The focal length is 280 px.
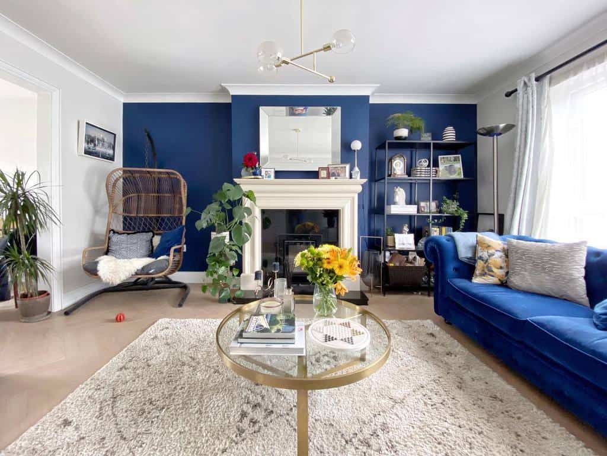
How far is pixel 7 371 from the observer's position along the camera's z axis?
1727mm

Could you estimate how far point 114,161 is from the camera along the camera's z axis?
3592 mm

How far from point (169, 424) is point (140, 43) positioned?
9.80ft

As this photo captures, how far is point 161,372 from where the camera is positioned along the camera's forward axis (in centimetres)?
169

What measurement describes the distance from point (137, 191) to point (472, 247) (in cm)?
379

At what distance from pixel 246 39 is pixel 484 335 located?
118 inches

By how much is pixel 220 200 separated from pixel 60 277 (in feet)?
5.71

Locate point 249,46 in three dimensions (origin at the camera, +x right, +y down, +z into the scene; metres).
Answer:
(-0.50, -1.68, 2.54)

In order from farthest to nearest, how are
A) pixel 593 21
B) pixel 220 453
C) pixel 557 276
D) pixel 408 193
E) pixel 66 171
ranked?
pixel 408 193
pixel 66 171
pixel 593 21
pixel 557 276
pixel 220 453

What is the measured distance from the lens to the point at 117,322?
2486mm

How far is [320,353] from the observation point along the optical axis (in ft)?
4.02

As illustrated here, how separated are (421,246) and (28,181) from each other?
4119mm

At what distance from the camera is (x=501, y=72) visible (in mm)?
3047

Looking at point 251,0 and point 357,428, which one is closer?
point 357,428

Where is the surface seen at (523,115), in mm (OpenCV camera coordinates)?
(2187, -1116, 2738)

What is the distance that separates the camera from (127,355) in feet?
6.18

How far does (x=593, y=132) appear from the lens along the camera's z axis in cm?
228

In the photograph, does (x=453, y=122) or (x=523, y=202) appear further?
(x=453, y=122)

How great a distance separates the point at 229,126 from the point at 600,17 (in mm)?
3658

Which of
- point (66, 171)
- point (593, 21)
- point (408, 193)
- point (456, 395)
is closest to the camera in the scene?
point (456, 395)

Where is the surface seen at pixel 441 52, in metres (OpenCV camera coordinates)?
(1.33, -1.68, 2.64)

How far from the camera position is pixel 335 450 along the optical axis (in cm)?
114

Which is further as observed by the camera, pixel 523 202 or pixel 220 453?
pixel 523 202
